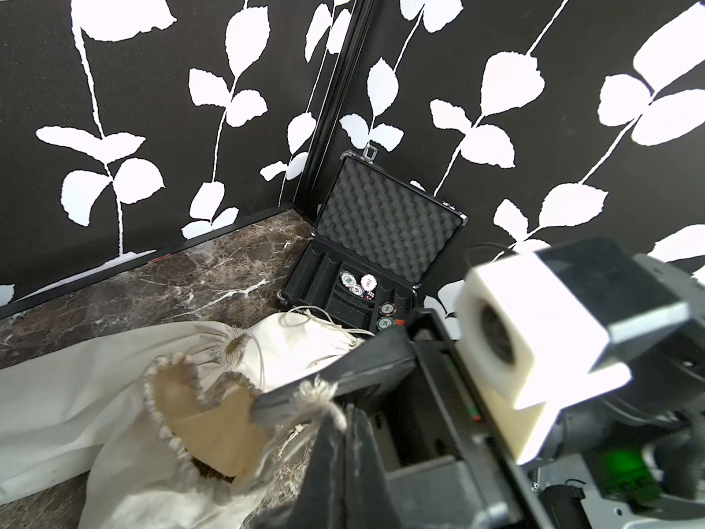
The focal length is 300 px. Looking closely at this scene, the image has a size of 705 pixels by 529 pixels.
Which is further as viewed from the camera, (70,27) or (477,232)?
(477,232)

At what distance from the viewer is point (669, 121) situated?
1.478 feet

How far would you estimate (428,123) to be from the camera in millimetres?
638

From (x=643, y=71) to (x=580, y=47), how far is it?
0.094 metres

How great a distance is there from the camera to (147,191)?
1.634 feet

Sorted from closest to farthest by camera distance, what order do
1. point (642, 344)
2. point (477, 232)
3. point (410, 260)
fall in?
point (642, 344) → point (477, 232) → point (410, 260)

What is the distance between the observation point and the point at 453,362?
0.483 feet

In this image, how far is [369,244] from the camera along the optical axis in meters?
0.729

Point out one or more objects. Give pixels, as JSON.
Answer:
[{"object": "drawstring", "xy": [318, 393]}]

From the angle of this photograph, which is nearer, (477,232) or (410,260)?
(477,232)

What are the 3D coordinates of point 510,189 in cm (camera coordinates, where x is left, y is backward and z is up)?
(-31.7, -60.0, 14.1)

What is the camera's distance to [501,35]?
518mm

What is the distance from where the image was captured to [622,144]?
1.597 feet

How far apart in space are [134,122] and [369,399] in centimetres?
48.8

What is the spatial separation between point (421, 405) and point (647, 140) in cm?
59.4

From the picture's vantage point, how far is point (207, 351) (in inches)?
13.48

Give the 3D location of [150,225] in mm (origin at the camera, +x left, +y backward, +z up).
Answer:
(380, -544, 69)

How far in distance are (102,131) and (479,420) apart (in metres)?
0.527
